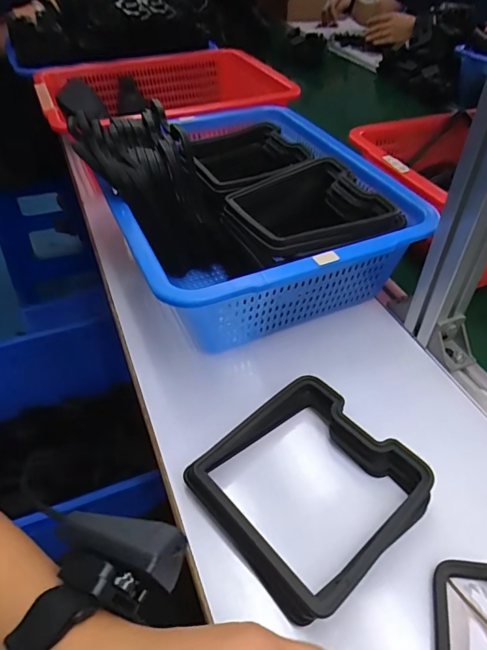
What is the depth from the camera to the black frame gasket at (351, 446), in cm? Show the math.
Opposite edges: (259, 582), (415, 453)
Real size parallel to the image plane ≈ 16.3 cm
Size in pixels = √((415 - 259)² + (582 - 453)²) = 202 px
Focal length ≈ 440 px
Depth = focal length × real size / size in pixels = 440 × 16.3 / 202 = 35.5 cm
